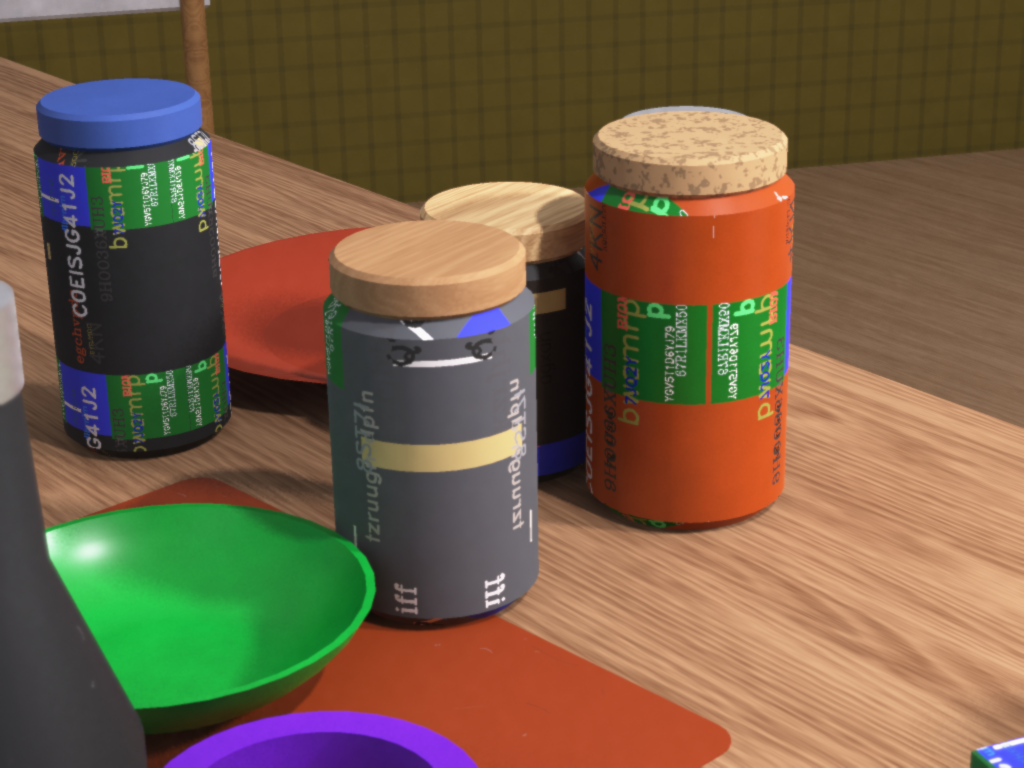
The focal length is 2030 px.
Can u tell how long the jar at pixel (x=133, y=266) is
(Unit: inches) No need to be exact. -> 6 in
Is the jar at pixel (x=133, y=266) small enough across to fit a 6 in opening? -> yes
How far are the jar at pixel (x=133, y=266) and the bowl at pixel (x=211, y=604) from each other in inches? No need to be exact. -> 7 in
